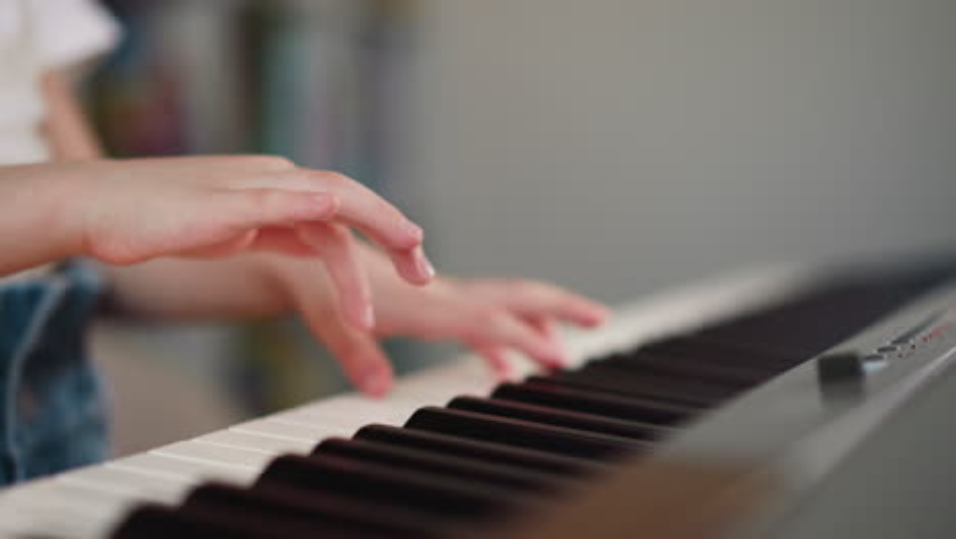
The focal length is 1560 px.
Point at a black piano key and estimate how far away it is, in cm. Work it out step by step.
Location: (391, 486)
Edges: (266, 468), (530, 505)
Size in pixels = sqrt((530 - 266)**2 + (505 - 468)**2) = 267 px
True size ~ 8.1 cm
Depth = focal length * true size / size in pixels = 1560 * 8.1 / 267 = 47.3 cm
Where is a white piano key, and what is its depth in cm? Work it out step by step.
Location: (186, 468)
Edges: (107, 464), (256, 474)
Size in pixels = sqrt((256 - 107)**2 + (474 - 464)**2) = 149 px
True size ~ 5.0 cm
Depth = focal length * true size / size in pixels = 1560 * 5.0 / 149 = 52.3 cm
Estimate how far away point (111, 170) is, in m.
0.58
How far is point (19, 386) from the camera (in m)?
0.77
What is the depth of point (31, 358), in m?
0.78
